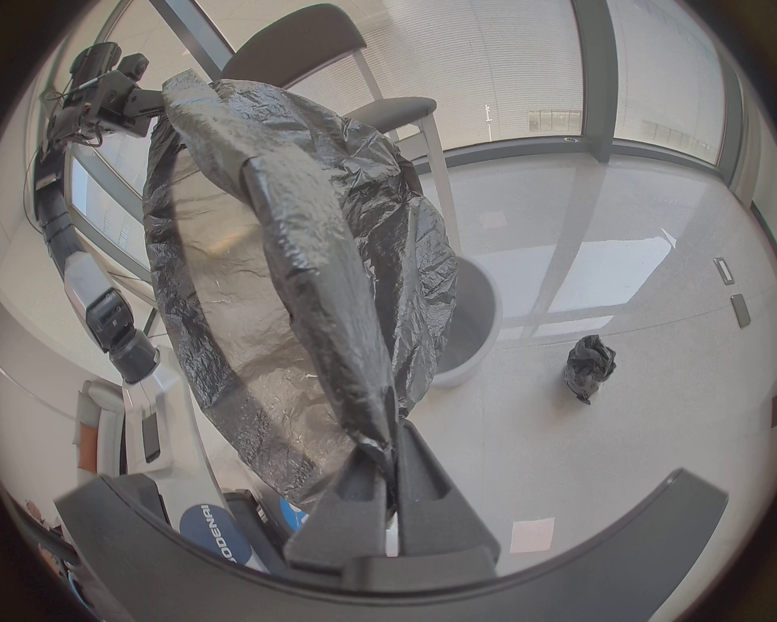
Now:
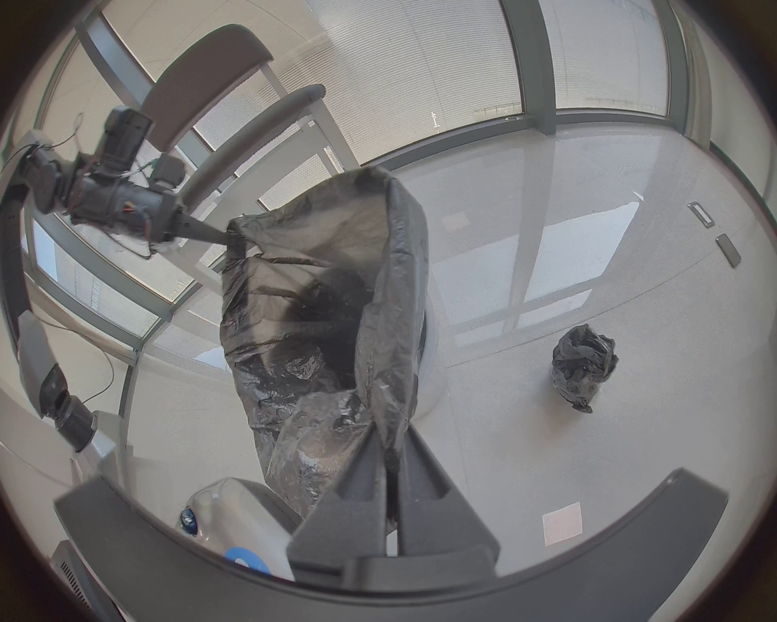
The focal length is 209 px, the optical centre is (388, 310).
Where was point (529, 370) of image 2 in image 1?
[546, 365]
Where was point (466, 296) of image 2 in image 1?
[505, 296]
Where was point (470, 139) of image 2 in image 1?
[526, 150]
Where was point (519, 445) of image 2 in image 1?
[528, 423]
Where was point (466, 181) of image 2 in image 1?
[518, 193]
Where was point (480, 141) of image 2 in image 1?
[536, 155]
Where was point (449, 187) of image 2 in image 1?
[502, 195]
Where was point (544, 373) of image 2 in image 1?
[558, 370]
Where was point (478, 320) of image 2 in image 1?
[512, 318]
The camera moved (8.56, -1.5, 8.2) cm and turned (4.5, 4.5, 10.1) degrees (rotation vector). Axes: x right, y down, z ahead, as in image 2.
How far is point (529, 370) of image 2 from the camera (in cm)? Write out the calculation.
Match in image 1: (546, 365)
Lens distortion: too large to triangulate
Estimated depth ~ 32.7 cm
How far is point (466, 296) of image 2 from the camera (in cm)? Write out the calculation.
Match in image 1: (505, 296)
Lens distortion: too large to triangulate
Estimated depth ~ 44.9 cm
